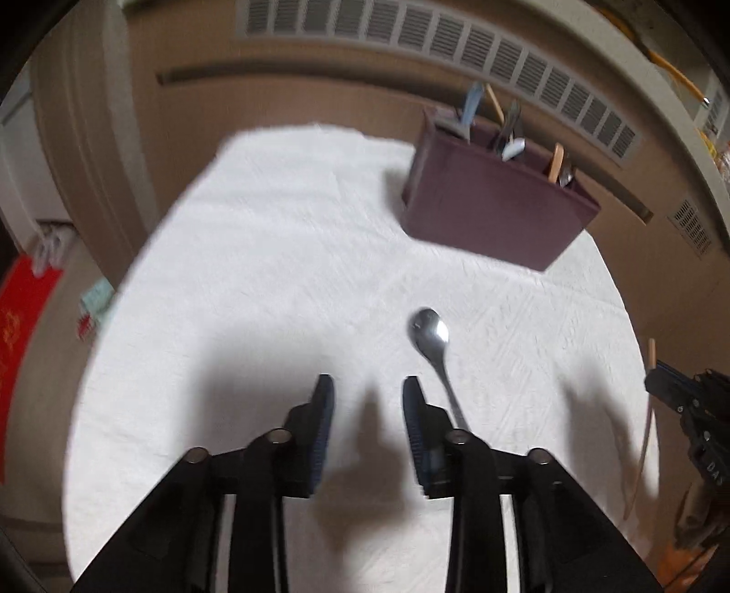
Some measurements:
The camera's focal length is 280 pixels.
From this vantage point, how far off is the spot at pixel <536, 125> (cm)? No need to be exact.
26 cm.
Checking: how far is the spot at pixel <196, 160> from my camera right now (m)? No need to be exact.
0.35 m.
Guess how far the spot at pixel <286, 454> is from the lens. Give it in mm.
71 mm.
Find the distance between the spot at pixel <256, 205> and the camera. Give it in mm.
235 mm.
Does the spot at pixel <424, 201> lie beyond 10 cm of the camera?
Yes.
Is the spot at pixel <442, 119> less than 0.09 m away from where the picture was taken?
No.
